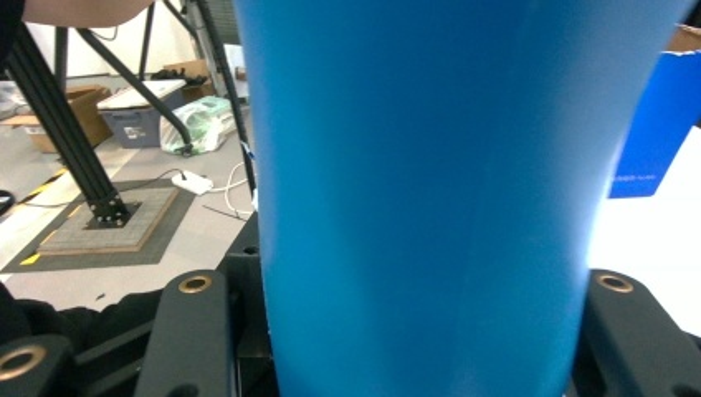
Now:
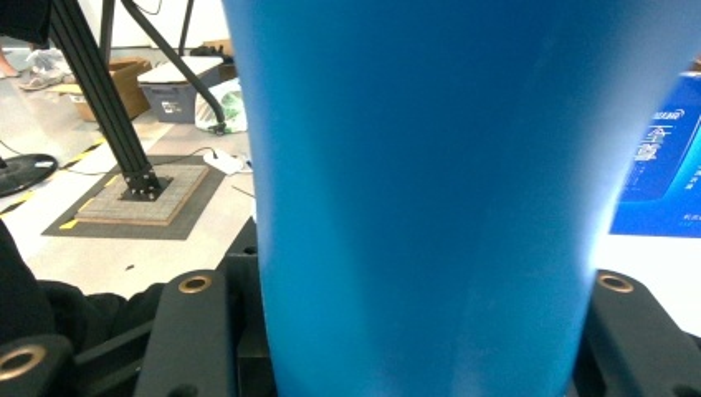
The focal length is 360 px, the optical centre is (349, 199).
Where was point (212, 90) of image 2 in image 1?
[176, 112]
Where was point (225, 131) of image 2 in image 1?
[192, 152]
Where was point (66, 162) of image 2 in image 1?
[25, 196]
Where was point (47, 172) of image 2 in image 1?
[4, 208]
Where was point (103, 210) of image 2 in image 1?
[67, 242]
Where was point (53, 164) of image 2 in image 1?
[10, 199]
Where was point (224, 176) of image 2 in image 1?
[194, 196]
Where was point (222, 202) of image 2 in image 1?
[194, 222]
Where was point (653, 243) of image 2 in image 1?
hidden
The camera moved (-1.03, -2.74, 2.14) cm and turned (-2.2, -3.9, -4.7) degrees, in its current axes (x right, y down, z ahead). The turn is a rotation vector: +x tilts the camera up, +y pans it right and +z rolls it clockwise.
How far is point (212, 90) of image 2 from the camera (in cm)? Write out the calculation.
Match in image 1: (176, 112)
Lens distortion: small
Corrected for the turn = (176, 112) rotated by (2.2, 3.9, 4.7) degrees = (212, 87)
Parallax in y = 87 - 90 = -3 px, too small to triangulate
Depth ≈ 256.3 cm
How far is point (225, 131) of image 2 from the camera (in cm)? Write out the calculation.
Match in image 1: (192, 152)
Lens distortion: small
Corrected for the turn = (192, 152) rotated by (2.2, 3.9, 4.7) degrees = (224, 128)
Parallax in y = 128 - 131 = -3 px, too small to triangulate
Depth ≈ 242.4 cm
